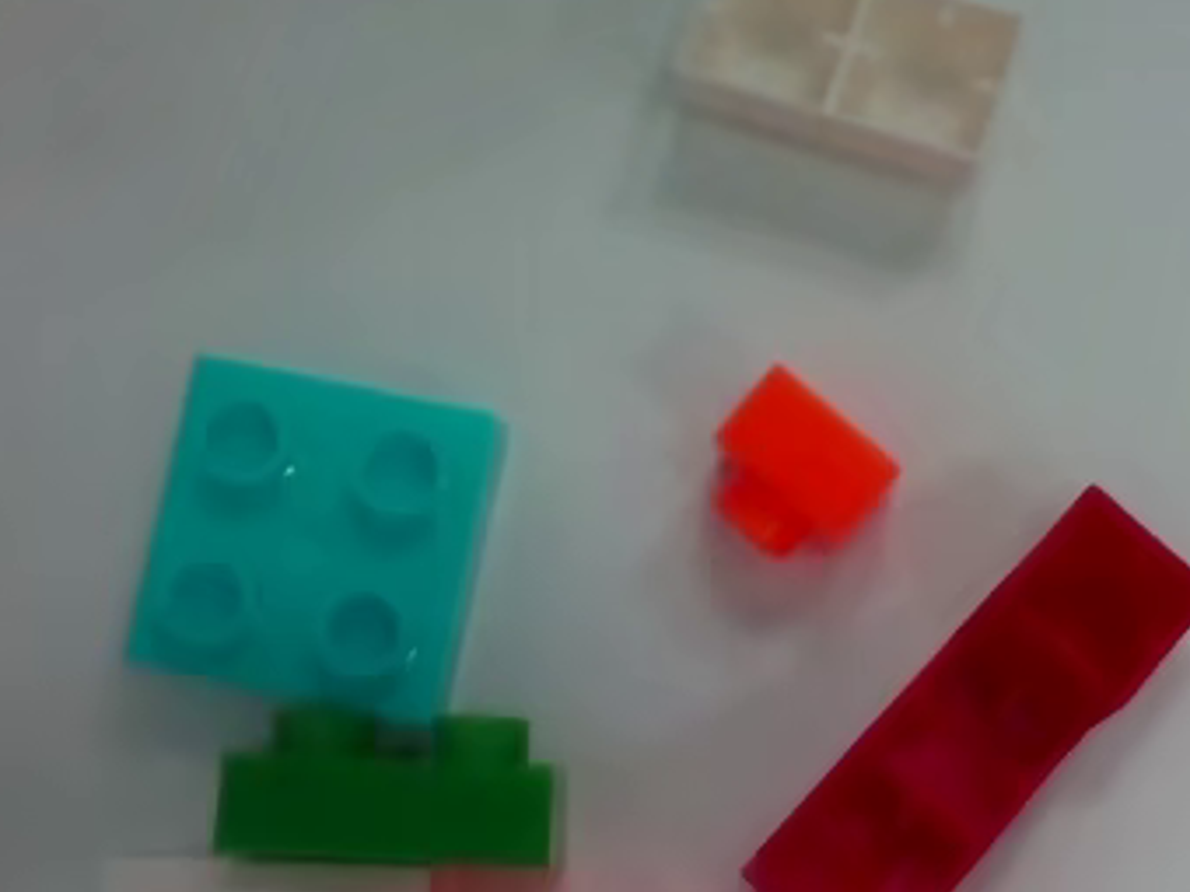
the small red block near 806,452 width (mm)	16
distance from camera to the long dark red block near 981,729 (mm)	195
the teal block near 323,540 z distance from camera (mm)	203
